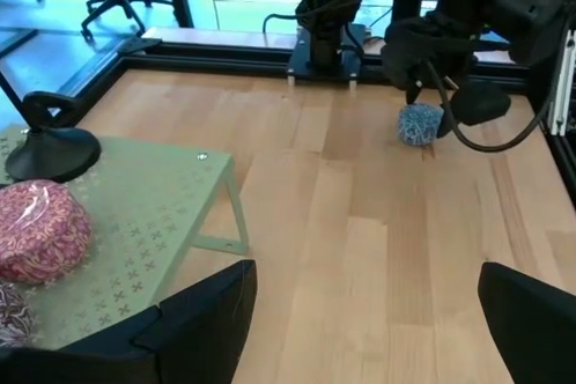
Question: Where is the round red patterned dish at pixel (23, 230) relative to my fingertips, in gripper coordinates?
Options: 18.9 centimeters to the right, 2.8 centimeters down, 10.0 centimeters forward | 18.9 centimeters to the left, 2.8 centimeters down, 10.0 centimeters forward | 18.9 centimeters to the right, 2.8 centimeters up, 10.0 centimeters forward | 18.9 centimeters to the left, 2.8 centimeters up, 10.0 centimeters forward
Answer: 18.9 centimeters to the left, 2.8 centimeters down, 10.0 centimeters forward

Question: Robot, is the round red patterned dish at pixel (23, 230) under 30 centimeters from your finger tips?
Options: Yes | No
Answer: Yes

